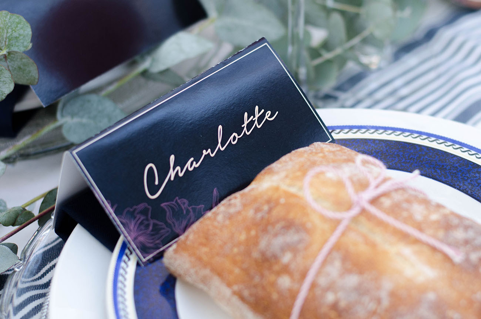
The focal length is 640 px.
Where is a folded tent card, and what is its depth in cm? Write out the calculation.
Location: (187, 152)
Opposite edges: (56, 229), (298, 86)
Span in the image = sqrt((298 - 56)**2 + (229 - 86)**2) = 281 px
Actual span ~ 10.4 cm
Distance = focal length * actual span / span in the image = 640 * 10.4 / 281 = 23.7 cm
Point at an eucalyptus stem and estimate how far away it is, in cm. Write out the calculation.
Location: (343, 47)
Opposite edges: (312, 65), (372, 29)
Span in the image = sqrt((372 - 312)**2 + (65 - 29)**2) = 70 px
Actual span ~ 4.0 cm
Distance = focal length * actual span / span in the image = 640 * 4.0 / 70 = 36.6 cm
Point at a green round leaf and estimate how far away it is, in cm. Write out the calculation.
Location: (87, 116)
Opposite edges: (63, 124), (118, 107)
Span in the image = sqrt((118 - 63)**2 + (124 - 107)**2) = 58 px
Actual span ~ 2.6 cm
Distance = focal length * actual span / span in the image = 640 * 2.6 / 58 = 28.7 cm
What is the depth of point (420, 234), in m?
0.202
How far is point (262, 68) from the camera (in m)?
0.251
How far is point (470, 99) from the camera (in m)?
0.347
